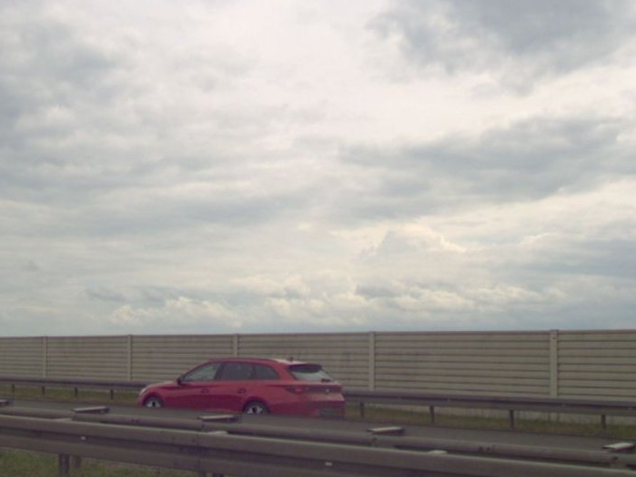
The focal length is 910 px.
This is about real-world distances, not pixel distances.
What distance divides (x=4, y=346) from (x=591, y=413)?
24403 millimetres

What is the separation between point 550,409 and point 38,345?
69.3 ft

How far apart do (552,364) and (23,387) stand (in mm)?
18900

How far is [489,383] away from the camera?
21.8 m

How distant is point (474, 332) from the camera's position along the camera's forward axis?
22357mm

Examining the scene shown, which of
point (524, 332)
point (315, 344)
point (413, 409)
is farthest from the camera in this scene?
point (315, 344)

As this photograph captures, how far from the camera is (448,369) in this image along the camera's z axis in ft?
74.5

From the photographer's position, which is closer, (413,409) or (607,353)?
(413,409)

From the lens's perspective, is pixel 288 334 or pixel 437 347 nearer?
pixel 437 347

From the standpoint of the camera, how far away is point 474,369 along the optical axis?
22.3 metres

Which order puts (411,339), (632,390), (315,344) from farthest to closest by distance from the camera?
(315,344) > (411,339) > (632,390)

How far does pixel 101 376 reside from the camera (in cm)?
3106

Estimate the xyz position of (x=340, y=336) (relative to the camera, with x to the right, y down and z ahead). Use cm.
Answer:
(59, 264, 2484)

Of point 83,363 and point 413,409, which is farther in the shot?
point 83,363

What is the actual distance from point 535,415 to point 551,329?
196cm

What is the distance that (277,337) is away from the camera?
26226 mm

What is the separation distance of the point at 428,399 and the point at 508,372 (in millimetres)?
7487

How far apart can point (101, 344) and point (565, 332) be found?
16746 mm

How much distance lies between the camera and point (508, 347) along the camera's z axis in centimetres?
2184

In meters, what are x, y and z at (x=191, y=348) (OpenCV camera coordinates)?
(-4.02, 3.41, 28.36)

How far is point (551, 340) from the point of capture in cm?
2102

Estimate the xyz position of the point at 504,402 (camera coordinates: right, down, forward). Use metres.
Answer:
(3.99, 3.46, 19.76)

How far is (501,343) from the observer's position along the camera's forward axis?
21.9 m
